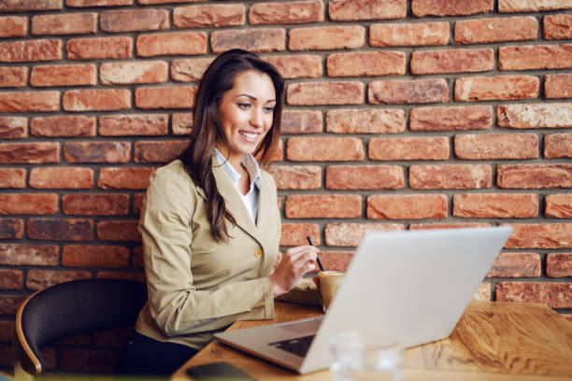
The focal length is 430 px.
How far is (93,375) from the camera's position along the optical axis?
157 cm

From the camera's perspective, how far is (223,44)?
155 centimetres

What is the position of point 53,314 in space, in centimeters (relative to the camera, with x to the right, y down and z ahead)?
(-65, 35, 121)

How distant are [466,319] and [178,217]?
31.1 inches

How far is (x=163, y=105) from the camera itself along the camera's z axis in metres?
1.58

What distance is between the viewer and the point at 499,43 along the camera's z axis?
1.44 metres

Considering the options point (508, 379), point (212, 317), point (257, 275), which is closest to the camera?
point (508, 379)

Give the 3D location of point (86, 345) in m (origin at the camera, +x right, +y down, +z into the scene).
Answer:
(-0.74, 0.58, 1.61)

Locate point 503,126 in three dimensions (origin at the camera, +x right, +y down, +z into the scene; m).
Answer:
(0.72, -0.21, 1.44)

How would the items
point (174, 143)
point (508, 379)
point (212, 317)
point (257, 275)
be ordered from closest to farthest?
point (508, 379) < point (212, 317) < point (257, 275) < point (174, 143)

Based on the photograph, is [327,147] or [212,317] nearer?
[212,317]

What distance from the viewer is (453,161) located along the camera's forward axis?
57.6 inches

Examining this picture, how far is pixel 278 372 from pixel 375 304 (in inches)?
7.8

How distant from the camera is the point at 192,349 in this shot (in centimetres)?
117

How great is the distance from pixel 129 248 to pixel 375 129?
98cm

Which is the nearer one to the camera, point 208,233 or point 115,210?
point 208,233

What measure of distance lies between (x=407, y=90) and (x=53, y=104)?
1297mm

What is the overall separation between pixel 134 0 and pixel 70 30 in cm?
27

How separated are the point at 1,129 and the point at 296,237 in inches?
47.0

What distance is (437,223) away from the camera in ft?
4.82

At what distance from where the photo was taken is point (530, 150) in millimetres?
1427

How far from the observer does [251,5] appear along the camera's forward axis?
5.05ft

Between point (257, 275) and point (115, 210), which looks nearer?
point (257, 275)
